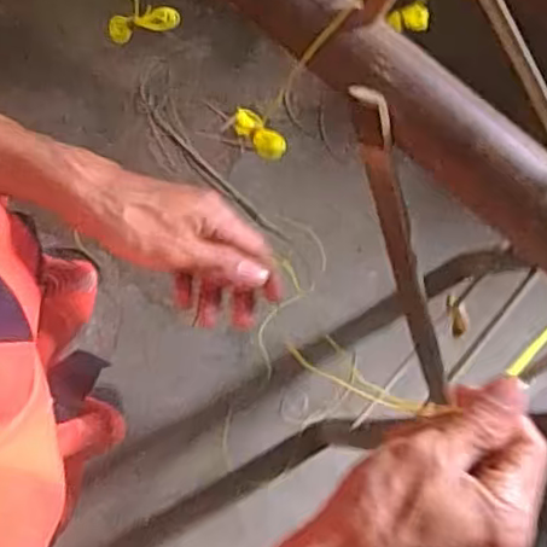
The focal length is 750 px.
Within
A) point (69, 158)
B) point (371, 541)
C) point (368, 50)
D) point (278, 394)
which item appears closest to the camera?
point (371, 541)

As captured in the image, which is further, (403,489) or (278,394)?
(278,394)

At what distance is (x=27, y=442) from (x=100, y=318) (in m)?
0.85

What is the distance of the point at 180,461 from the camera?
1262 mm

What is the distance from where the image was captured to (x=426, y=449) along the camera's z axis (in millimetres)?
331

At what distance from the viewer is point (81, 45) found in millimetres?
1300

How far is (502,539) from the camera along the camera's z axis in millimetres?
320

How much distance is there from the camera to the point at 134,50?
51.21 inches

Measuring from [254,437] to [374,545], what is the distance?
0.95 meters

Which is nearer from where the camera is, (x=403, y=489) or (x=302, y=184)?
(x=403, y=489)

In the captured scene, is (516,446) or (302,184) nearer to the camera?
(516,446)

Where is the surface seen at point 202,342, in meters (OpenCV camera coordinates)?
(-0.118, 0.108, 1.236)

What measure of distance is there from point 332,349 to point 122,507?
0.42 meters

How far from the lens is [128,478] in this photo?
125.9 cm

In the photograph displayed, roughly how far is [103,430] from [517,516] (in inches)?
12.29

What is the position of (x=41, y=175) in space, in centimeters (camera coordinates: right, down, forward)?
(-12.2, -5.1, 37.9)

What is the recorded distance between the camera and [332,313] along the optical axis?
1271 millimetres

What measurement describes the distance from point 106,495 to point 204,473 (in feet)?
0.53

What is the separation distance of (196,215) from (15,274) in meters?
0.10

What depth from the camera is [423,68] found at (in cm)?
42.6

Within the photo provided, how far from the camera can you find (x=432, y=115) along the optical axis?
1.408ft

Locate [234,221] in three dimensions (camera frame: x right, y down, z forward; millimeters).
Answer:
(-23, -31, 431)

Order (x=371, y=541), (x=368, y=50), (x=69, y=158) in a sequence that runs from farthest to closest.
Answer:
(x=368, y=50), (x=69, y=158), (x=371, y=541)
